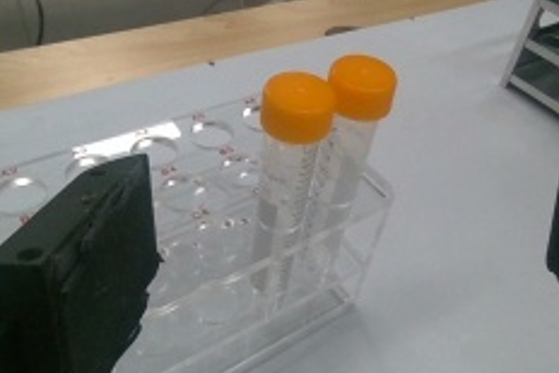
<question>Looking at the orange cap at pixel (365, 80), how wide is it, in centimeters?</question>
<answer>I'd estimate 1.8 centimeters.</answer>
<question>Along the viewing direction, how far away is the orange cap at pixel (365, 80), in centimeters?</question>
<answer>15.5 centimeters, roughly.</answer>
